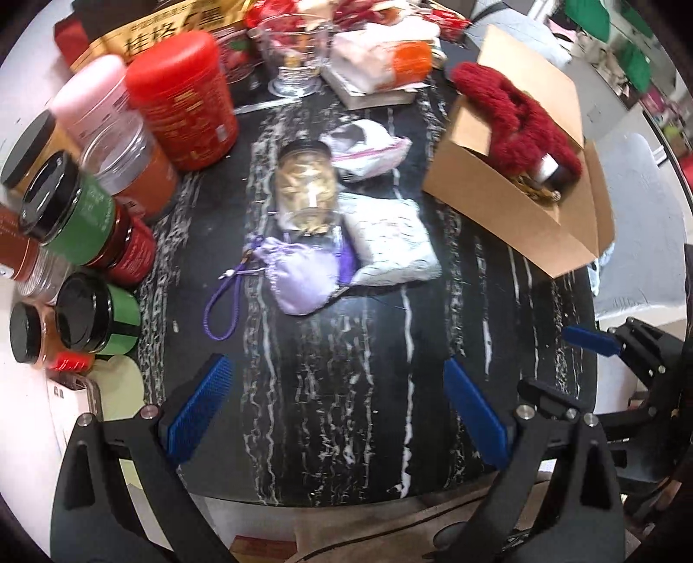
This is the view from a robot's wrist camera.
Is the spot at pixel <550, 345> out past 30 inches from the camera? no
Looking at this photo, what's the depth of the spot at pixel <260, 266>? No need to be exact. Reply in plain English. Its depth is about 10 inches.
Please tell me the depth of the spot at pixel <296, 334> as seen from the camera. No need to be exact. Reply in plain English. Around 10 inches.
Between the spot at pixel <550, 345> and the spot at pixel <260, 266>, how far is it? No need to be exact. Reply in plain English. Around 15 inches, point to point.
